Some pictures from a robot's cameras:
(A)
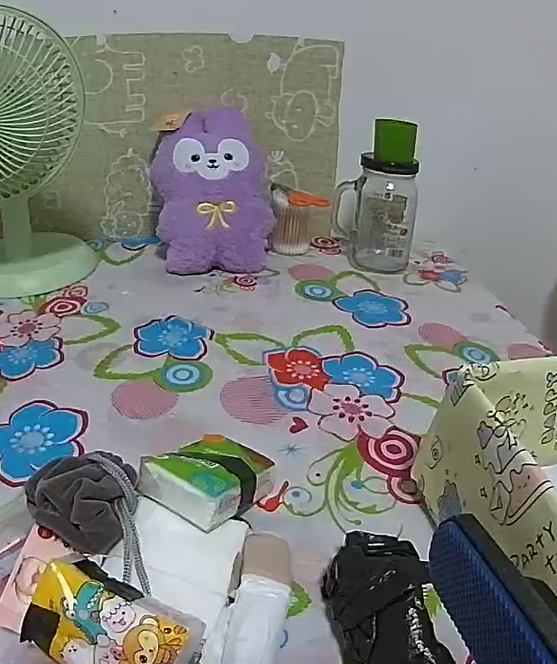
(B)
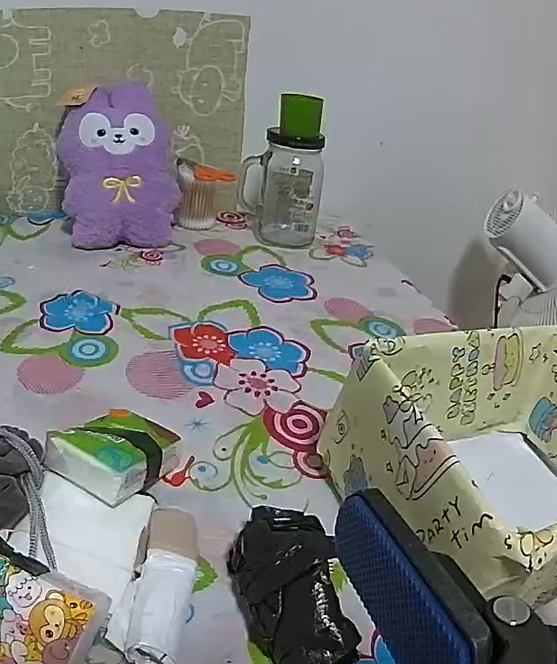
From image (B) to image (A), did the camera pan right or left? left
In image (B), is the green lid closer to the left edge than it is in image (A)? yes
